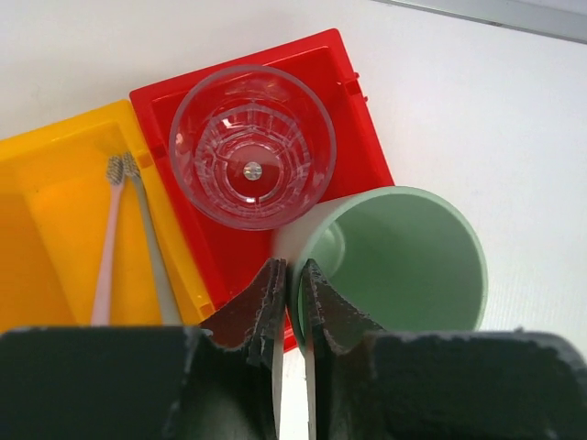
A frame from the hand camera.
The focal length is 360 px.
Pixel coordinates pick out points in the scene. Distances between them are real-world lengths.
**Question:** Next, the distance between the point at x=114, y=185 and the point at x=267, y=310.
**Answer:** 206 mm

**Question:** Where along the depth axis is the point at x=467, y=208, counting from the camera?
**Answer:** 294 mm

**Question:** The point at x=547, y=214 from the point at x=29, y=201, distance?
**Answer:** 399 mm

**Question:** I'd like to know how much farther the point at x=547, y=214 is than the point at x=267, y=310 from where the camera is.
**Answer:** 206 mm

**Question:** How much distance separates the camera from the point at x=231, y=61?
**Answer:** 190 mm

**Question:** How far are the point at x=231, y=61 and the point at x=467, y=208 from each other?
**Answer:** 217 mm

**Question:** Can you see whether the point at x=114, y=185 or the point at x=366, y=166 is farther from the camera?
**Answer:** The point at x=114, y=185

